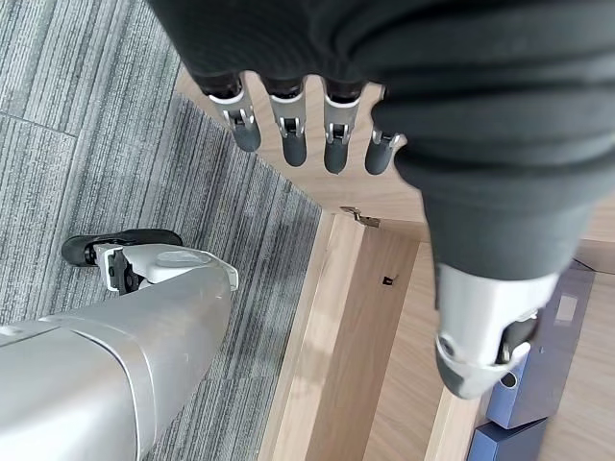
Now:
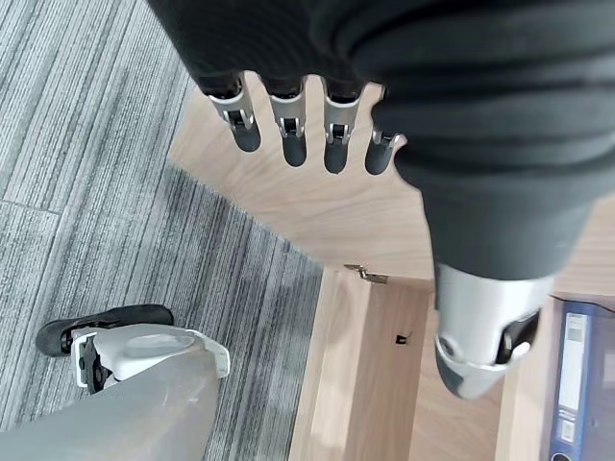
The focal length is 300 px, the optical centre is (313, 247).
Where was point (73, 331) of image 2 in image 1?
[95, 246]
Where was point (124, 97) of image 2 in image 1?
[132, 20]
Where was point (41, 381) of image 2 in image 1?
[68, 287]
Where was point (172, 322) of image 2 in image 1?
[181, 246]
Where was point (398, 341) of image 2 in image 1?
[385, 282]
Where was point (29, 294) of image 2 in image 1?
[52, 210]
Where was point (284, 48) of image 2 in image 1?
on the gripper
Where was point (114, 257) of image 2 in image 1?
[128, 183]
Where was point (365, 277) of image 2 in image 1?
[359, 219]
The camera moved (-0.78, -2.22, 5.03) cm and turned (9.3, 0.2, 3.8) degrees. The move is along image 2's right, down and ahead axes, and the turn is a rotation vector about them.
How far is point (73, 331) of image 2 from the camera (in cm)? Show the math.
Match in image 1: (95, 246)
Lens distortion: small
With the camera's turn undone = (95, 246) rotated by (-9.3, -0.2, -3.8) degrees = (92, 310)
Shift in y = 310 - 331 = -21 px
Pixels from centre = 310 - 247 = 63 px
Depth = (focal length × move down - pixels from centre × move ahead) / shift = (300 × (-2.22) - 63 × 5.03) / (-21) = (-666 - 316.89) / (-21) = -982.89 / (-21) = 46.8 cm
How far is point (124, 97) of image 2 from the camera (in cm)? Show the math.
Match in image 1: (132, 20)
Lens distortion: small
With the camera's turn undone = (132, 20) rotated by (-9.3, -0.2, -3.8) degrees = (136, 99)
Shift in x = 136 - 124 = 12 px
Pixels from centre = 136 - 313 = -177 px
Depth = (focal length × move right - pixels from centre × move ahead) / shift = (300 × (-0.78) - (-177) × 5.03) / 12 = (-234 - (-890.31)) / 12 = 656.31 / 12 = 54.7 cm
